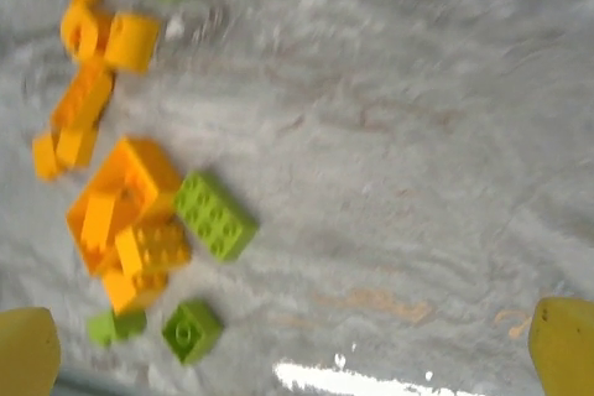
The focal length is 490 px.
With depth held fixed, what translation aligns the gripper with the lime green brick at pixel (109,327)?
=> left by 13.5 cm, down by 20.9 cm
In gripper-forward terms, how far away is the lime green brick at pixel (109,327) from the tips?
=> 19.9 cm
